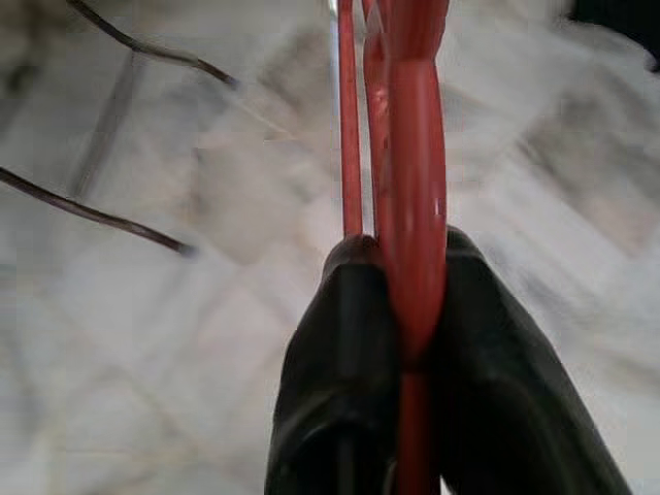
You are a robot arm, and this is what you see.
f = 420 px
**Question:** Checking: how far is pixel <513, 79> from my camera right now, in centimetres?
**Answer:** 93.5 cm.

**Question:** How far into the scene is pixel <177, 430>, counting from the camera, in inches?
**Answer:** 30.4 in.

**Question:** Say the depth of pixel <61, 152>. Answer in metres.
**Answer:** 0.967 m.

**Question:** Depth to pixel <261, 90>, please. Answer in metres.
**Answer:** 1.009 m.

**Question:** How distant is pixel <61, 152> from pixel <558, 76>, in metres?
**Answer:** 1.146 m.

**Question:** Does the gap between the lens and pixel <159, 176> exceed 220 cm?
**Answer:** No.

